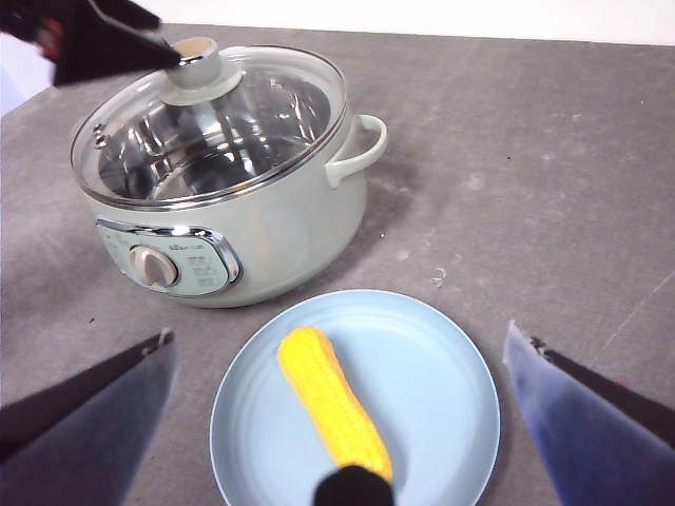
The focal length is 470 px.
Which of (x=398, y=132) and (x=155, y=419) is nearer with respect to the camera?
(x=155, y=419)

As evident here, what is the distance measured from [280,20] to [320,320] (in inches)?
26.22

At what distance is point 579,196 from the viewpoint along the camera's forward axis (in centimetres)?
46.9

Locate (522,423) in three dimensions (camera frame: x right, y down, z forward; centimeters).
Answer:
(12.2, 11.9, 33.1)

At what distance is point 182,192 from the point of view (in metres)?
0.490

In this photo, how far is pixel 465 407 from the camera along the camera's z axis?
340 mm

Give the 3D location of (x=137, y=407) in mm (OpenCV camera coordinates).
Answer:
(-38, 29, 88)

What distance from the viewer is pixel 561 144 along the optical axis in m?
0.526

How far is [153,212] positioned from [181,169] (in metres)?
0.174

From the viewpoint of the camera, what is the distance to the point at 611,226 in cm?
43.7

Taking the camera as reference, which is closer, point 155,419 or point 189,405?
point 155,419

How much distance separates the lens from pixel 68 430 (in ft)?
0.225

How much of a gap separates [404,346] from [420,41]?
1.806 ft

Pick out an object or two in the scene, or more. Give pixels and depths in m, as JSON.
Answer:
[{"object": "steamer", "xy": [263, 238], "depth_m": 0.357}, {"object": "corn", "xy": [332, 402], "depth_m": 0.328}, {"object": "plate", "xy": [442, 380], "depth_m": 0.357}]

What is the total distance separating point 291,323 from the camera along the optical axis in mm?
394

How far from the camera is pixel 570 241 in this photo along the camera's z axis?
432 millimetres

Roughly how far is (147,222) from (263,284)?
0.328 feet

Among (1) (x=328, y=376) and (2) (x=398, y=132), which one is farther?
(2) (x=398, y=132)
